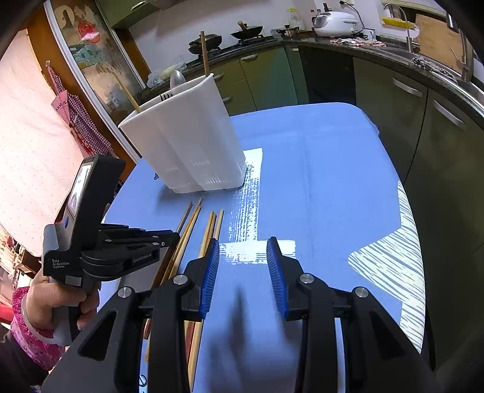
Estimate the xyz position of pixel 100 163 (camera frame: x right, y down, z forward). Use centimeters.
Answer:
(-10.8, -2.8, 11.3)

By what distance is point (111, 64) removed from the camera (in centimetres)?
89.5

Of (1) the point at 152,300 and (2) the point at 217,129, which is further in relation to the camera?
(2) the point at 217,129

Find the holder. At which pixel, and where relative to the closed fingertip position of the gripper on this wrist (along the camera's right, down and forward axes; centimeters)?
(187,139), offset (-6.4, -10.8, 8.0)

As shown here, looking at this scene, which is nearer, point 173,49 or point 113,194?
point 113,194

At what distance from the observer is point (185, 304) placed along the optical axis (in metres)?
0.066

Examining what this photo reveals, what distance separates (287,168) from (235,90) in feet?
4.702

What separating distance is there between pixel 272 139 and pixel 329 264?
239 mm

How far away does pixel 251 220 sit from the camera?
0.758 feet

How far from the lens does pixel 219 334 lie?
0.500 ft

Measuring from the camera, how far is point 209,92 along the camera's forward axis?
17.4 centimetres

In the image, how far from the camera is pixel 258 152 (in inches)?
12.29

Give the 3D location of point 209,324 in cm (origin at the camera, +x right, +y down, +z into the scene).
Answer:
(-3.2, 13.2, 16.3)

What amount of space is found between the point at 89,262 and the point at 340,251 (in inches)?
9.00

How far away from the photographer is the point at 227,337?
0.489ft

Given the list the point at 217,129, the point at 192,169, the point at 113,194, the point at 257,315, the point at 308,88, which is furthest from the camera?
the point at 308,88

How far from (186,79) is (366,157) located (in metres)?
1.505

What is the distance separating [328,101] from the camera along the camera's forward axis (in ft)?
3.135
